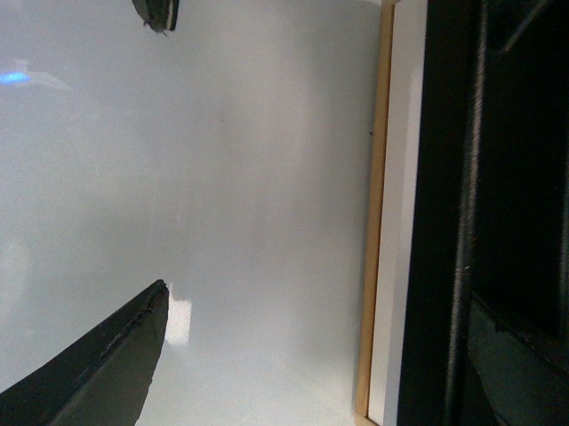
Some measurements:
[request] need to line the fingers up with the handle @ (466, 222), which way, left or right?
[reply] right
